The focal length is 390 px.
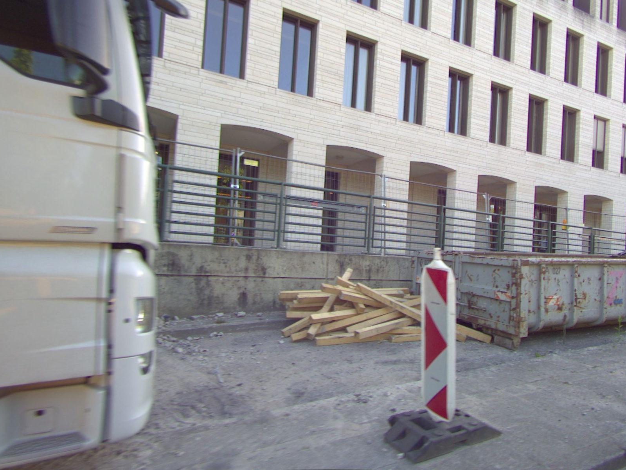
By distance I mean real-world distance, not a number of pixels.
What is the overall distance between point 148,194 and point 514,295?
4.96 m

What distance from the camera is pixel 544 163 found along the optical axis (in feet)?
58.8

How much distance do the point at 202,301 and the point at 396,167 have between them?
33.4 feet

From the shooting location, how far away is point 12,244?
198 centimetres

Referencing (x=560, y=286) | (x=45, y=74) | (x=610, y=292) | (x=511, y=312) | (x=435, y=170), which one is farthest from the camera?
(x=435, y=170)

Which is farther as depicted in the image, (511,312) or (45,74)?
(511,312)

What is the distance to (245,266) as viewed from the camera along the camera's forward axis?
269 inches

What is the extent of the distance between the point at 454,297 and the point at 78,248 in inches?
221

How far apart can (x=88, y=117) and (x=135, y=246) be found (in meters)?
0.74

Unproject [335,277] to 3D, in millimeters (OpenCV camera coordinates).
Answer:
(380, 668, 6356)

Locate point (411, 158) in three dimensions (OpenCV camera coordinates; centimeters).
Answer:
(384, -286, 1493)

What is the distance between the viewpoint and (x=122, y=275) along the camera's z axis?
2.15m

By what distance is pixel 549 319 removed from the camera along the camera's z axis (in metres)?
5.69

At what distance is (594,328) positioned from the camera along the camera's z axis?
264 inches

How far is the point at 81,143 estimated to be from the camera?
2.10 meters

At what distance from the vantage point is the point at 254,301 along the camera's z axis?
6862mm

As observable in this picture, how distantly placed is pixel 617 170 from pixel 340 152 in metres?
16.2

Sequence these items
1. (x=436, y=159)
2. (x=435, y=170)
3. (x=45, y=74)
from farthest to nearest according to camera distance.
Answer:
(x=435, y=170), (x=436, y=159), (x=45, y=74)

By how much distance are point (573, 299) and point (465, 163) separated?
11146 millimetres

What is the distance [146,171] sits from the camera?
230 cm

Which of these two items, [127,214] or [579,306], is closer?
[127,214]

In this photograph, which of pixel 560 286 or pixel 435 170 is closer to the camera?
pixel 560 286

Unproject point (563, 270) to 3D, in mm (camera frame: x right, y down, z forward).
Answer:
(3858, 525, 5739)
